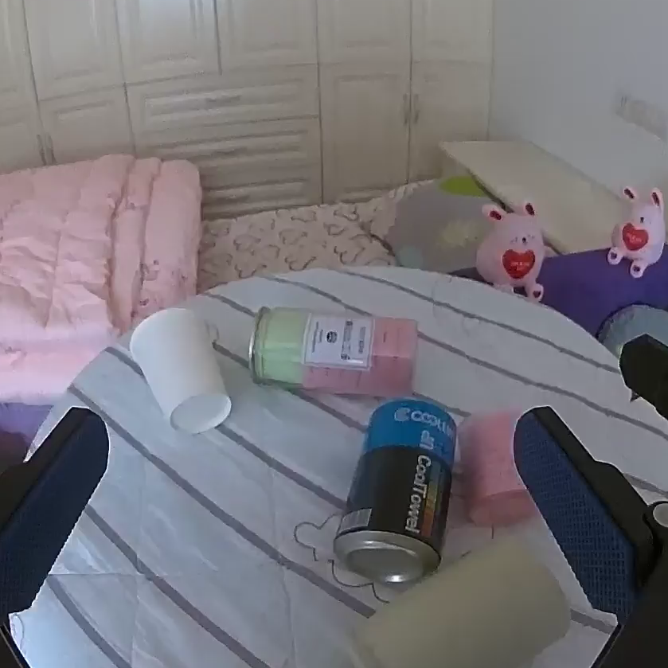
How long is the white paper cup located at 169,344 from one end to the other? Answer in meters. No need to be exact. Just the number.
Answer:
0.10
